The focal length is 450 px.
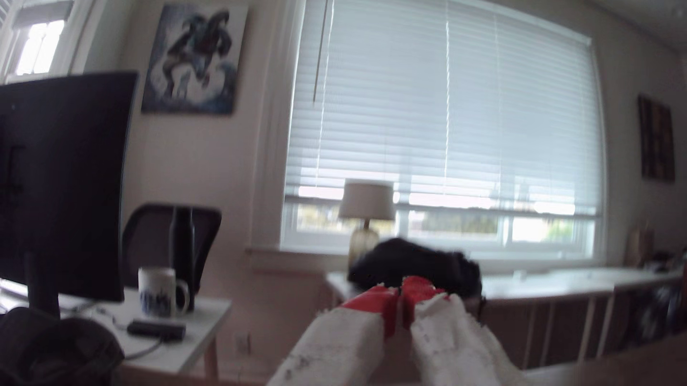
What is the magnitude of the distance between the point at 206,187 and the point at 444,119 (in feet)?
3.061

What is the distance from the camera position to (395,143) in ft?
5.387

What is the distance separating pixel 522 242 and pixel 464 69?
0.764 m

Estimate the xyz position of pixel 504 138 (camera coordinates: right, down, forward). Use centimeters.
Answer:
(59.4, -26.3, 173.2)

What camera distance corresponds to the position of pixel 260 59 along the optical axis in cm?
153.4

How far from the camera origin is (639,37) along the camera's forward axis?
1.977 meters

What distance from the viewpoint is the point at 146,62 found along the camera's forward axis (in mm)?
1436

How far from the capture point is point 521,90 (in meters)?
1.757

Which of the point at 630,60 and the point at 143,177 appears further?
the point at 630,60

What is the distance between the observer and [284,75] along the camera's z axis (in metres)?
1.546

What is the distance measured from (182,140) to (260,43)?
465 mm

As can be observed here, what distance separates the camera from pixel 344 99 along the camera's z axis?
1.606 metres

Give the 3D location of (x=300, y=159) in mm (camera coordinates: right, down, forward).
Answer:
(-216, -151, 1573)

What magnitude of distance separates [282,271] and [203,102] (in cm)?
67.7

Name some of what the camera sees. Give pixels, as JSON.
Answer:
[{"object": "window", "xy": [446, 111]}]

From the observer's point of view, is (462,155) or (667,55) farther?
(667,55)

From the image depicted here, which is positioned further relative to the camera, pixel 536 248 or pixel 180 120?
pixel 536 248

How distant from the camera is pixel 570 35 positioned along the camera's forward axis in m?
1.841
